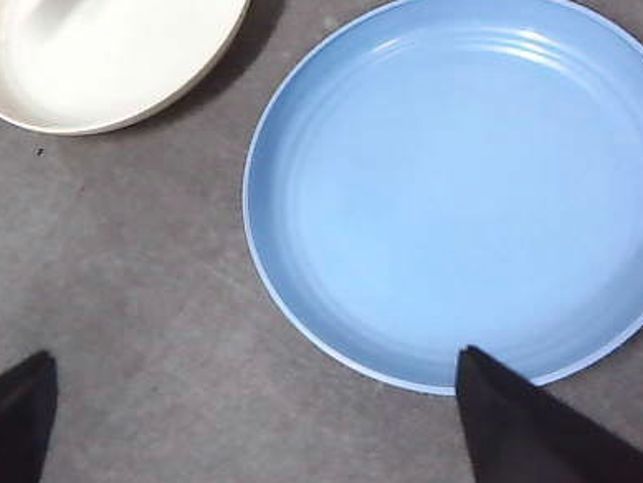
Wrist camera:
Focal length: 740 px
proximity winner the point at [32, 116] vs the point at [542, 290] = point at [542, 290]
the point at [585, 63] ↔ the point at [384, 38] distance (inches) = 3.8
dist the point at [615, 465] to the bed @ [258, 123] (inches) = no bed in this image
sensor-to-tabletop @ [176, 381] distance (inches) = 14.5
Euclidean the point at [219, 401]–the blue plate @ [475, 181] (inches) = 6.3
